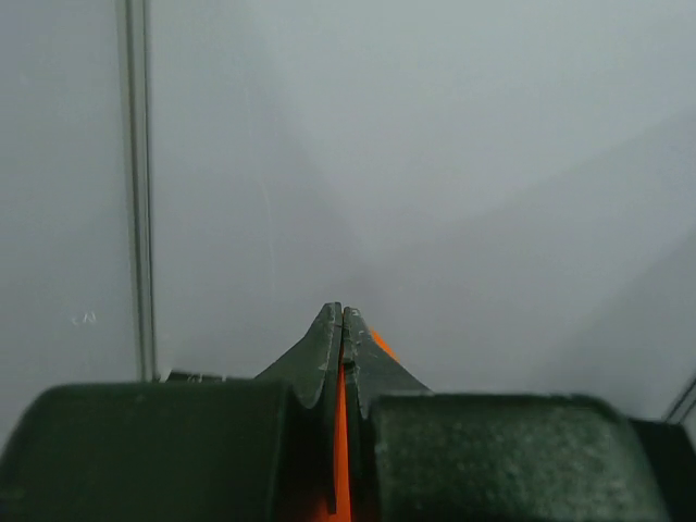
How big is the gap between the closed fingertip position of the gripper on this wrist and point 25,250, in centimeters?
45.7

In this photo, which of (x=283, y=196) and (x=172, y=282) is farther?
(x=172, y=282)

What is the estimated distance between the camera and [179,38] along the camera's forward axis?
23.26 inches

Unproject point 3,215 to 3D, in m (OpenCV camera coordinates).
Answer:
(-0.336, -0.048, 0.407)

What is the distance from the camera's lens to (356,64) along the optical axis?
0.617 metres

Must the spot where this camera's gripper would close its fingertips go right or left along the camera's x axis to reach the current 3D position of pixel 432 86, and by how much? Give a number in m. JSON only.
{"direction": "right", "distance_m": 0.126}

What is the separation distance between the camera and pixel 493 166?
699 mm

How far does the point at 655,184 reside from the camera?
2.380 ft

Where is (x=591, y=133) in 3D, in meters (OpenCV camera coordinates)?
(0.390, -0.213, 0.678)

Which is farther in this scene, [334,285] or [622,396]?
[622,396]

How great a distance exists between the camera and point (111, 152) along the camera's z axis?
0.599m

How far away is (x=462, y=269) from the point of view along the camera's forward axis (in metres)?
0.794

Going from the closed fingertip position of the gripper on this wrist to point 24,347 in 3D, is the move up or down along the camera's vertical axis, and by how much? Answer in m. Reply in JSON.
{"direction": "down", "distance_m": 0.073}

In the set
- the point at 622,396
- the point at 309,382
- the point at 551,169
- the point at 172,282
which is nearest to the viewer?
the point at 309,382

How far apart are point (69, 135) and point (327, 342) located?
0.529 m

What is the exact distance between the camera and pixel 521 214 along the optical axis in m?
0.745

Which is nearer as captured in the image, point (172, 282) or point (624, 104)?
point (624, 104)

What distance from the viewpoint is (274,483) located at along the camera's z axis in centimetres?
3.5

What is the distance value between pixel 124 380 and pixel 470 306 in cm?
66.8

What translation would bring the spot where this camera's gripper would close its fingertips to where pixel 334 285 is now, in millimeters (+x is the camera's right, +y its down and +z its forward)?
(-27, 19, 651)

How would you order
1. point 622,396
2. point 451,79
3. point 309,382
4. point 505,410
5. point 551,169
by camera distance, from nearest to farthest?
point 505,410, point 309,382, point 451,79, point 551,169, point 622,396

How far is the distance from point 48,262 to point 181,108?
29.2 centimetres

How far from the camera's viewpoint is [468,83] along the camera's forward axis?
2.080 feet

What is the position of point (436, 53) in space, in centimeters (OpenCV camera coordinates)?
(12.7, -30.8, 61.3)

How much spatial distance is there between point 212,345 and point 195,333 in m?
0.043

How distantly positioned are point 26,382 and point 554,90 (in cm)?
81.1

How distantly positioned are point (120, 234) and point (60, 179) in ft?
0.614
